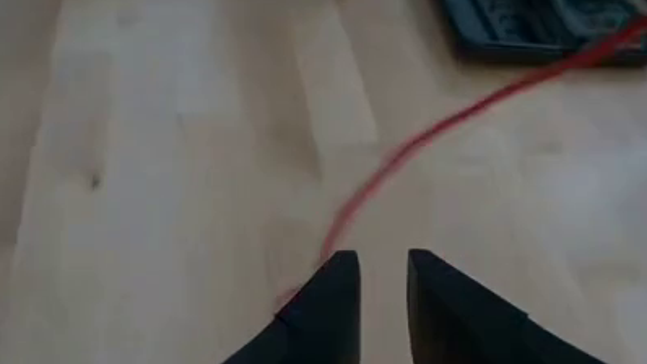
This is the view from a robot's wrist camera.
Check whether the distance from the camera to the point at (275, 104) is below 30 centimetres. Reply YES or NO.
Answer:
NO
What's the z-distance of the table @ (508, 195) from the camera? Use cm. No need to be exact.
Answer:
The camera is 33 centimetres from the table @ (508, 195).
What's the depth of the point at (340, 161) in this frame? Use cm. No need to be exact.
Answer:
Its depth is about 33 centimetres.
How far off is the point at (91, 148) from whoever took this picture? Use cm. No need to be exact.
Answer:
Maybe 32 centimetres.
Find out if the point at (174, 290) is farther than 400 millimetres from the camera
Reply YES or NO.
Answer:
NO
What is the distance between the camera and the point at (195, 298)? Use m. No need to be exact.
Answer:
The depth is 0.27 metres.
